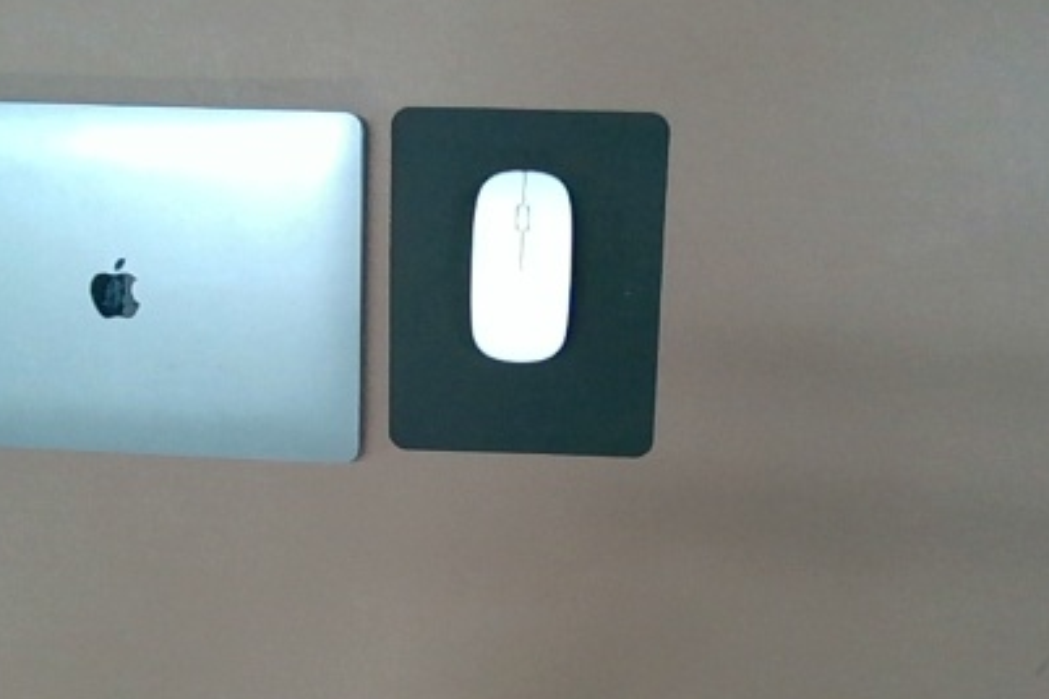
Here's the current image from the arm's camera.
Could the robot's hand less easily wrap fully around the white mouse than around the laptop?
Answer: no
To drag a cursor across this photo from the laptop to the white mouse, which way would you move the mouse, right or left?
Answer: right
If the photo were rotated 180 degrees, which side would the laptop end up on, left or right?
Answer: right
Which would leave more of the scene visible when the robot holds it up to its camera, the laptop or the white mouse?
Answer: the white mouse
